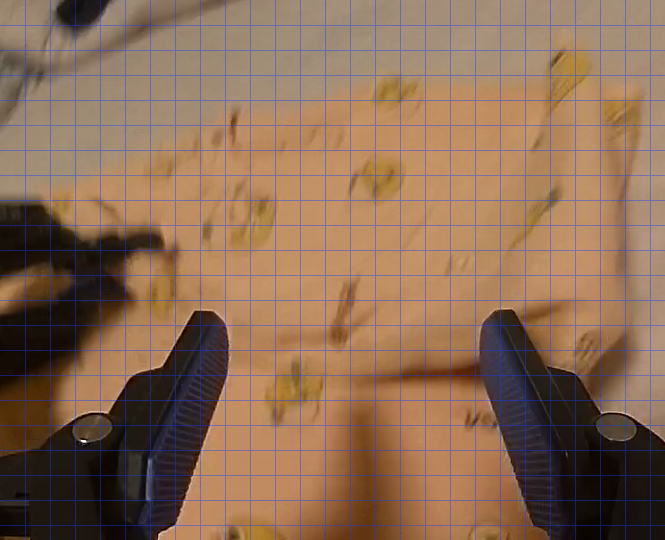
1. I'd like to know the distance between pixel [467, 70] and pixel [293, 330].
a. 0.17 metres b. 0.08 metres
a
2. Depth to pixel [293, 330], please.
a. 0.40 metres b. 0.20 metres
b
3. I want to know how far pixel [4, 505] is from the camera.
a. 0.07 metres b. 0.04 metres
a
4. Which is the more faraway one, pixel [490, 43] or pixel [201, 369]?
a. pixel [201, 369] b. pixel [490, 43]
b
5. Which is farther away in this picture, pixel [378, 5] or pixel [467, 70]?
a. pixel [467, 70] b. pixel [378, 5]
b
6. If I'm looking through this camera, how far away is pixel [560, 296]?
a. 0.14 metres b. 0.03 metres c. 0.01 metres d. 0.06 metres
a
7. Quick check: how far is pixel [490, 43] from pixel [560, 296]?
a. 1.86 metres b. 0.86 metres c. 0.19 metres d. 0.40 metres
c
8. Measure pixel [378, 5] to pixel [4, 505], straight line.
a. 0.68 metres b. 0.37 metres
b
